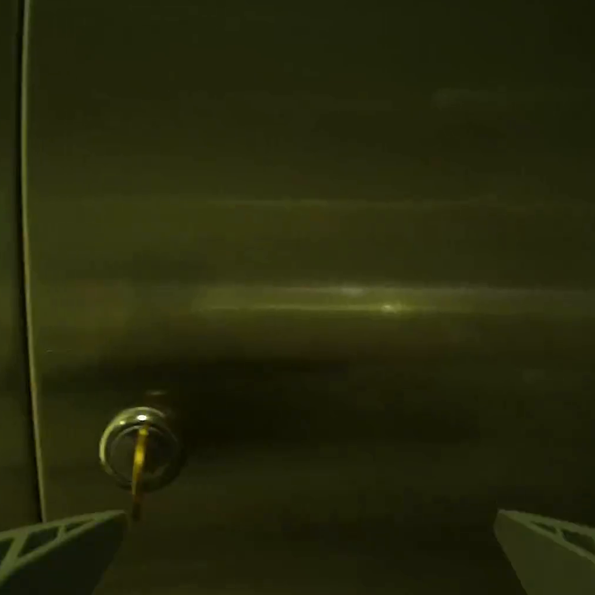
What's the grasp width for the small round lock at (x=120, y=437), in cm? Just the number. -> 2.1
